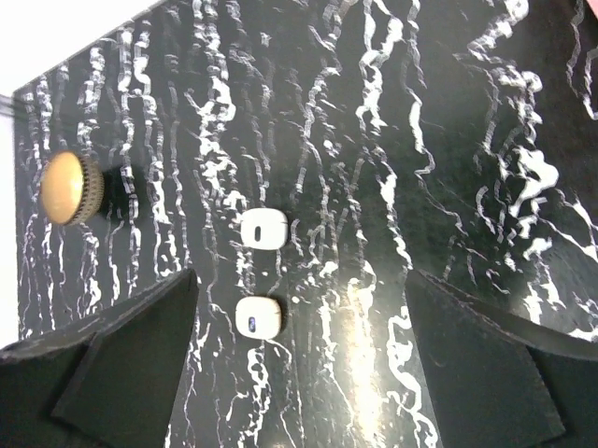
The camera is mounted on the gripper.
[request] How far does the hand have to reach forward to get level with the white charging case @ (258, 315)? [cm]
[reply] ~10.4cm
